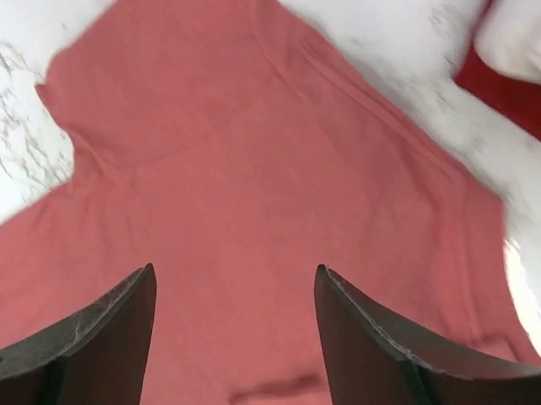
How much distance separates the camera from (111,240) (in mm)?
362

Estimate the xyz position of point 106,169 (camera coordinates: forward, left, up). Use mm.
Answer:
(361, 138, 28)

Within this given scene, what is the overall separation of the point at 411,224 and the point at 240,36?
17.6 cm

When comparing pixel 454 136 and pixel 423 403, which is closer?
pixel 423 403

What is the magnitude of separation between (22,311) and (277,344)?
0.26 meters

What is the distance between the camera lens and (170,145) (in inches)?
13.35

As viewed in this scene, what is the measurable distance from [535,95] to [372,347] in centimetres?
20.3

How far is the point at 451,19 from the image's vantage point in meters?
0.27

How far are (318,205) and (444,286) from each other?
9.4 cm

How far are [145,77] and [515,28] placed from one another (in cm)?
25.1

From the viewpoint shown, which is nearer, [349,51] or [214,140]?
[349,51]

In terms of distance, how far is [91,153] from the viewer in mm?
366

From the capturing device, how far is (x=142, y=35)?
34.4 cm

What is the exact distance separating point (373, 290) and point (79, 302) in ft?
0.84

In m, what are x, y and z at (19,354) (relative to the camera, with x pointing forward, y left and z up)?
(0.075, 0.046, -0.028)

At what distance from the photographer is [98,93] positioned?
360 millimetres

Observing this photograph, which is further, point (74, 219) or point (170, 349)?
point (74, 219)

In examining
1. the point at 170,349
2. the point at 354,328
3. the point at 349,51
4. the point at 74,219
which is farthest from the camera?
the point at 74,219

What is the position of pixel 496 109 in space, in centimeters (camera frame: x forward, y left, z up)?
(25.0, -12.4, 5.1)

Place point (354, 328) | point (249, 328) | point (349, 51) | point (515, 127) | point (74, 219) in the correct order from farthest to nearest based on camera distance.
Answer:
point (74, 219), point (249, 328), point (349, 51), point (515, 127), point (354, 328)

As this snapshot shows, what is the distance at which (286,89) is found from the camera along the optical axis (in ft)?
1.00

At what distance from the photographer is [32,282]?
396mm

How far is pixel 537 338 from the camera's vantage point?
10.25 inches
